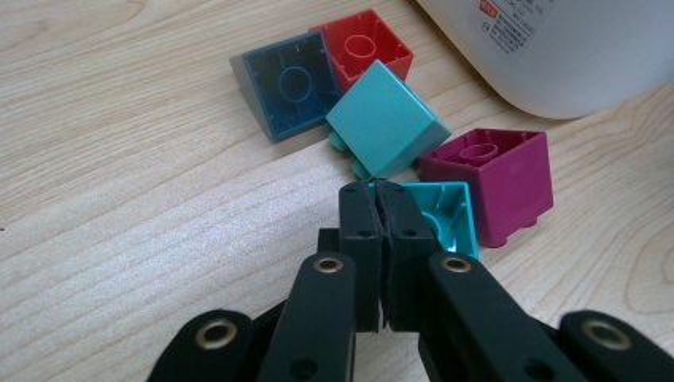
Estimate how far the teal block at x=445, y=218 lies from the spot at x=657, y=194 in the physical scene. Roughly 11.4 cm.
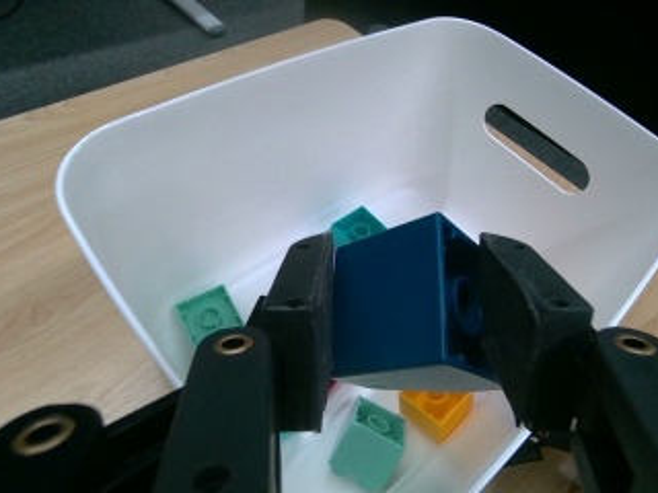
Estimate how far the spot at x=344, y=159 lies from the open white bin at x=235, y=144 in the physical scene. Roughly 9.6 cm.
